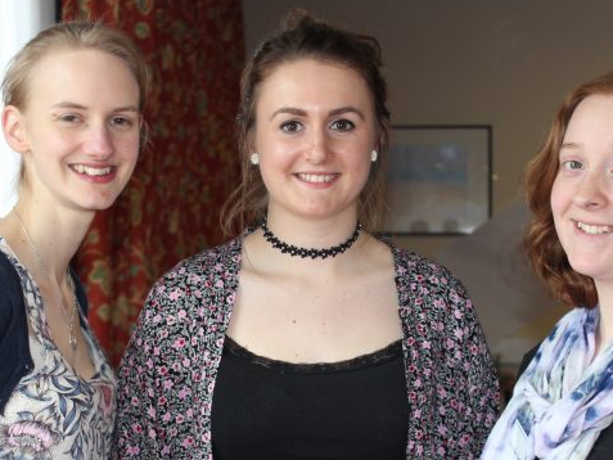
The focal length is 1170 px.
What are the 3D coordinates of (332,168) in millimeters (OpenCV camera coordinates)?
(44, -105, 2007)

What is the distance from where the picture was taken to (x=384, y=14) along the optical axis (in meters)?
7.57

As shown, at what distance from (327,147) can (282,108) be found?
0.11 meters

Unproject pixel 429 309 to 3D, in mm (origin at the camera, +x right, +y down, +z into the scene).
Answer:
(218, 140, 2052)

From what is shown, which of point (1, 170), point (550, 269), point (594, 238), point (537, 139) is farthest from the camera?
point (537, 139)

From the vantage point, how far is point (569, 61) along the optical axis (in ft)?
24.4

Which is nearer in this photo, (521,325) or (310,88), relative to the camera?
(310,88)

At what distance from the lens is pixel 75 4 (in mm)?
4229

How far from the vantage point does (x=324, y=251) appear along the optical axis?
2.11 m

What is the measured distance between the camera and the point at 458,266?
7.44 metres

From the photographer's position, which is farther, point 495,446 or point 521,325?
point 521,325

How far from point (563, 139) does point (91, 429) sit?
0.88 metres

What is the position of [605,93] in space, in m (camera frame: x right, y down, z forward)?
(0.42, -0.19, 1.66)

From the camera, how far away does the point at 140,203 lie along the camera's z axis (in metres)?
4.62

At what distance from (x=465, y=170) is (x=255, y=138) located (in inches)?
215

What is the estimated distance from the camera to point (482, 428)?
6.72 feet

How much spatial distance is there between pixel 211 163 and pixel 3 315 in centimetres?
464

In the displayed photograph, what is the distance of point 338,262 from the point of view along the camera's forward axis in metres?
2.11

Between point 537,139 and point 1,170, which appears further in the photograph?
point 537,139

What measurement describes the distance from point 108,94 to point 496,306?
18.6ft

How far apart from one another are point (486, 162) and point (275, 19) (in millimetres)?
1662

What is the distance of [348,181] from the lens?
2029 millimetres

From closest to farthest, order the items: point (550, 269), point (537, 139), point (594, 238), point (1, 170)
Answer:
point (594, 238) < point (550, 269) < point (1, 170) < point (537, 139)
